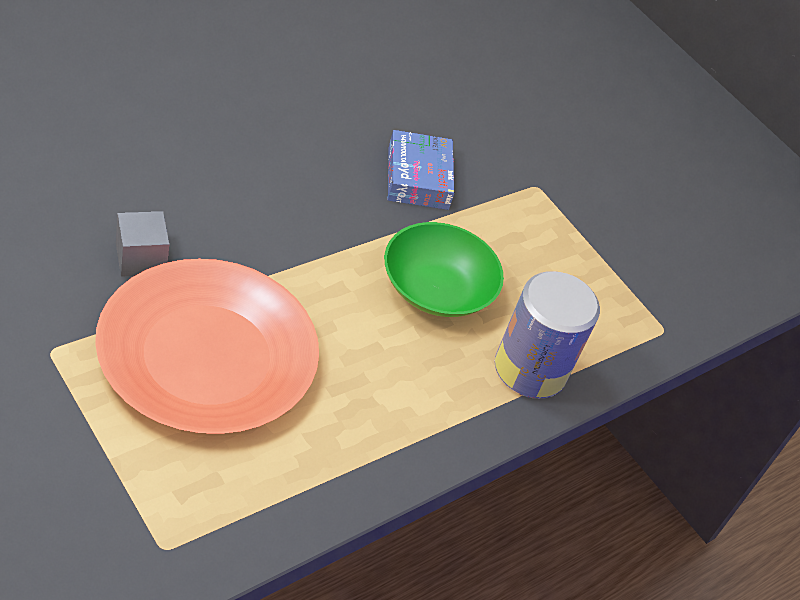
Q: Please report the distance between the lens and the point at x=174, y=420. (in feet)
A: 3.7
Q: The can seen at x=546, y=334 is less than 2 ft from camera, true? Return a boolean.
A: False
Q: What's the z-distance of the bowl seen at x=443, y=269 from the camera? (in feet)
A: 4.4
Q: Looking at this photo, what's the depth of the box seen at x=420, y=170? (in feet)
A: 4.6
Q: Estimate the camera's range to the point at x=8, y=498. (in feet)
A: 3.5
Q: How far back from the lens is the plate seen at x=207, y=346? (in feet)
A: 4.0
